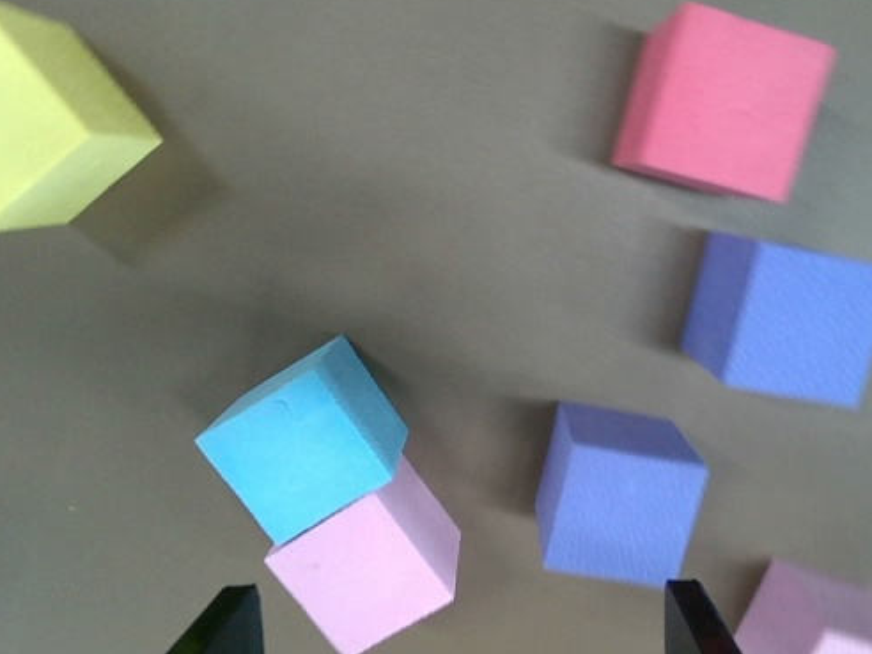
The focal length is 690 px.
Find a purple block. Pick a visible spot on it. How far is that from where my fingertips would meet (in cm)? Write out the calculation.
Where the fingertips would meet: at (464, 594), depth ≈ 16.4 cm
Purple block: at (621, 491), depth ≈ 29.5 cm
Ahead = object depth - fingertip depth = 29.5 - 16.4 = 13.1 cm
Right of the fingertips ≈ 5.9 cm
Down from the fingertips ≈ 0.4 cm
Distance = sqrt(ahead^2 + right^2 + down^2) = sqrt(13.1^2 + 5.9^2 + 0.4^2) = 14.4 cm
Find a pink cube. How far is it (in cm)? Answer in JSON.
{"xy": [367, 559], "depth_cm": 30.0}
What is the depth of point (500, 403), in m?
0.35
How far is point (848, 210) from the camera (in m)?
0.33
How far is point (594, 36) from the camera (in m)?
0.31
